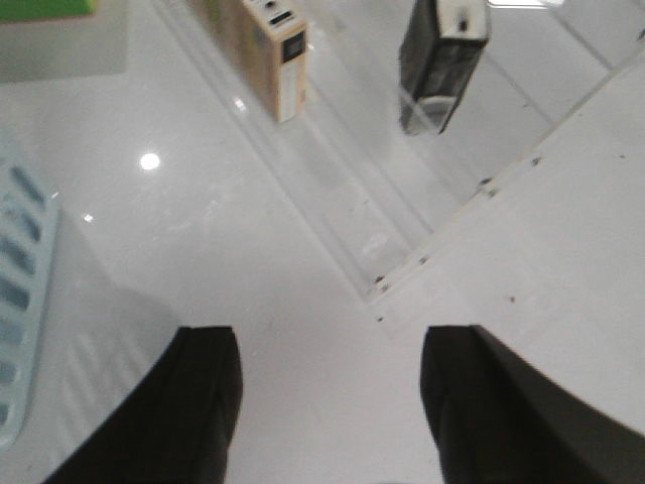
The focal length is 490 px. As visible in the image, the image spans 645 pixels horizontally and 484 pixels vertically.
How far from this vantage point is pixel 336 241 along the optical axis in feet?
1.116

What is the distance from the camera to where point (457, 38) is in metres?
0.215

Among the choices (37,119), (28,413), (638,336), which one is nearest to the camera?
(28,413)

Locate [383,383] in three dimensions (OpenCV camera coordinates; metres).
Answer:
(0.040, 0.095, 0.309)

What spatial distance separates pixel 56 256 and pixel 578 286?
1.137ft

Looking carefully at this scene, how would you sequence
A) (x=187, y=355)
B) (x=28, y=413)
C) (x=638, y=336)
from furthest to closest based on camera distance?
(x=638, y=336) → (x=28, y=413) → (x=187, y=355)

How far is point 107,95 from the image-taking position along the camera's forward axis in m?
0.373

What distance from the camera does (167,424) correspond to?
8.1 cm

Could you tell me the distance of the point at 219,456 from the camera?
9.2cm

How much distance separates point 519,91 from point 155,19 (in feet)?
0.967

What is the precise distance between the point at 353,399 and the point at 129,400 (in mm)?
236

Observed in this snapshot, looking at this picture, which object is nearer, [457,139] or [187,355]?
[187,355]

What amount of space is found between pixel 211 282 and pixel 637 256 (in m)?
0.293

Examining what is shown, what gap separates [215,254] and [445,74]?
18.5 cm

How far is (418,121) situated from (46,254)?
0.233 metres

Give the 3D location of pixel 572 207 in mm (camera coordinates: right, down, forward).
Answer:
(182, -17, 358)

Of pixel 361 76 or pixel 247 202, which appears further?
pixel 361 76

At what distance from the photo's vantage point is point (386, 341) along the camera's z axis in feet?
1.043

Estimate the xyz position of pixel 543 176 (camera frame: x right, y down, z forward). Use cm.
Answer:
(16.5, -3.9, 36.6)

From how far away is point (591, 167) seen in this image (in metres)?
0.371

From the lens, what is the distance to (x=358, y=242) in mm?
341

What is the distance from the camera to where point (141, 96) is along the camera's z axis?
374 mm

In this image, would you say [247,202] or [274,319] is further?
[247,202]
